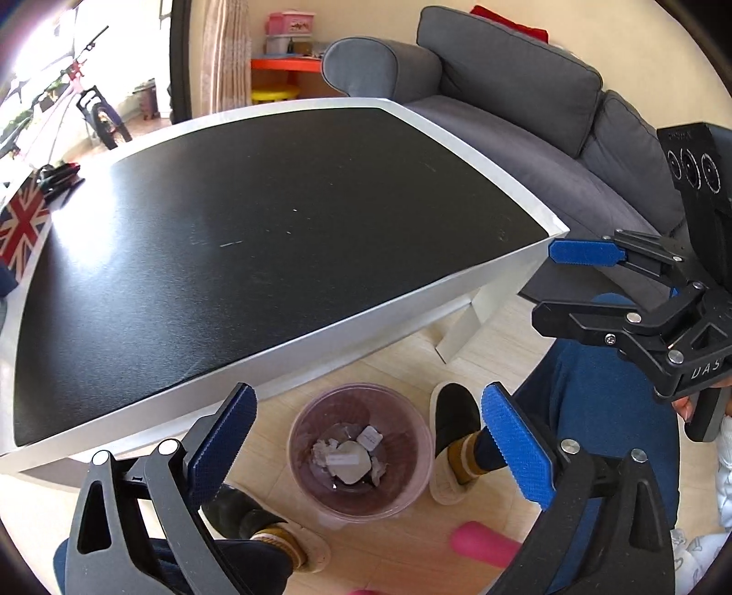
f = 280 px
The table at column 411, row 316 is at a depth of 24.0 centimetres.
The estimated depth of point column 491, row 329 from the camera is 77.8 centimetres.
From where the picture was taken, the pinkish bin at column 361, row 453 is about 49.8 centimetres away.
